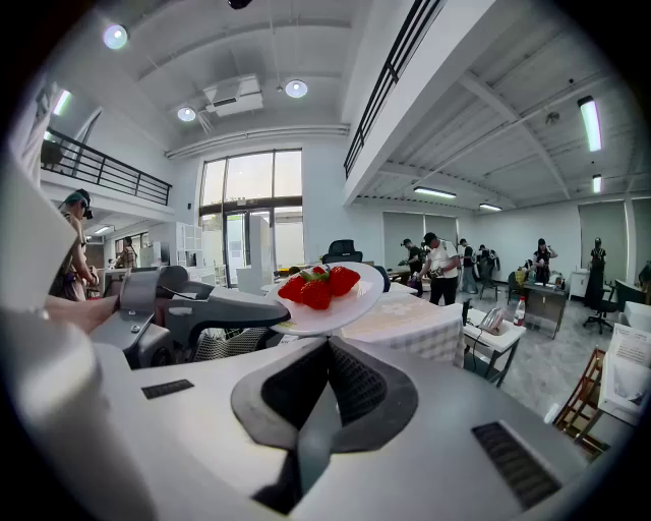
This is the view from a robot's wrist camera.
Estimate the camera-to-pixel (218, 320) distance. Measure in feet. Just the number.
0.3
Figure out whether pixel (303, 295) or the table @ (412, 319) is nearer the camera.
pixel (303, 295)
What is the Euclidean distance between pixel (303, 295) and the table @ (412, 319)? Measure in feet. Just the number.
2.5
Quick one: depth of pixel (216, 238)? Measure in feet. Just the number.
13.7
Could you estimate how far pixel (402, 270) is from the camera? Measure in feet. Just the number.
13.9
